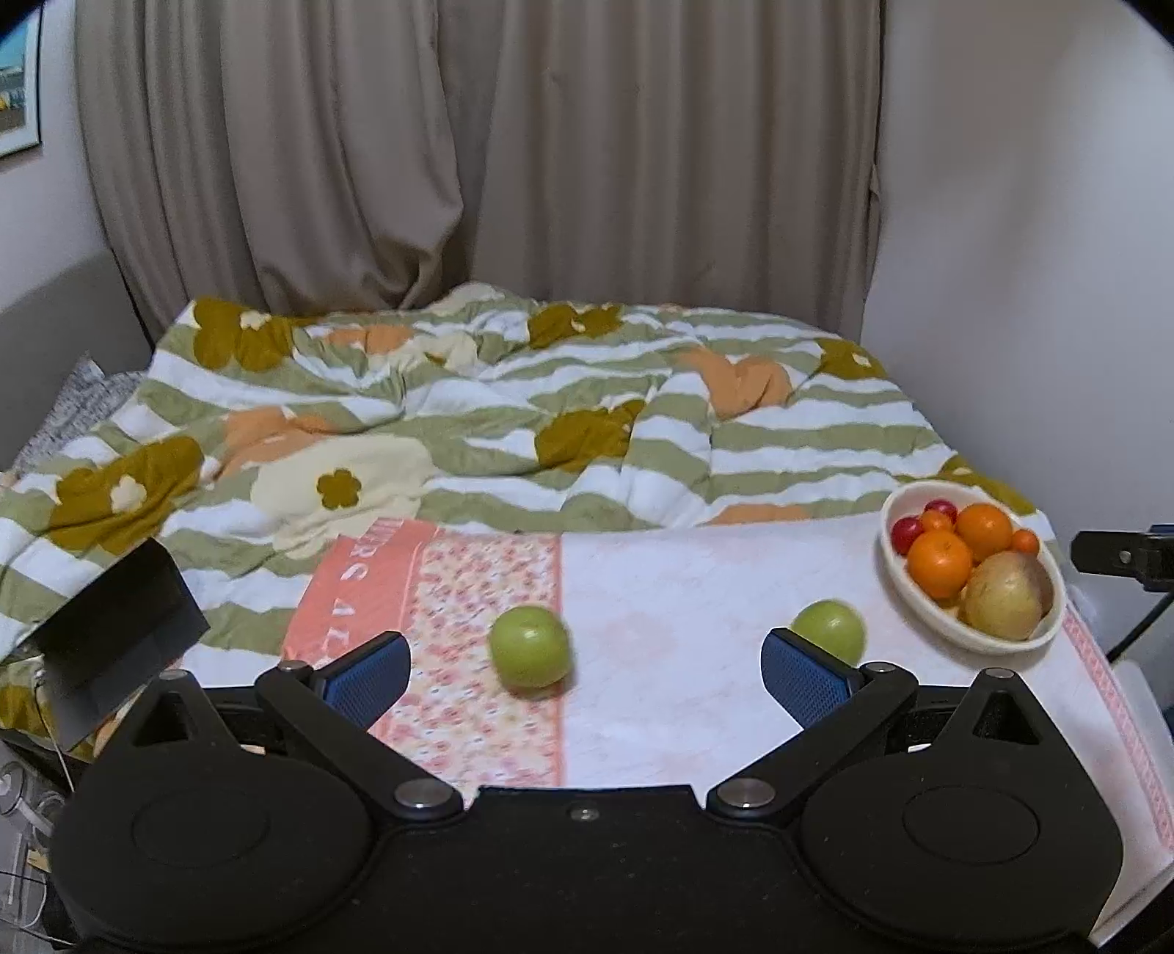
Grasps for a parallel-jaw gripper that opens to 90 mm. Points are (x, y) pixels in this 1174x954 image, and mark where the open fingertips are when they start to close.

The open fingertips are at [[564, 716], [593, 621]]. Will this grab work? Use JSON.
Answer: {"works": false, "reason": "slips"}

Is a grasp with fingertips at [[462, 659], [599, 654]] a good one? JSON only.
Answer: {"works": true}

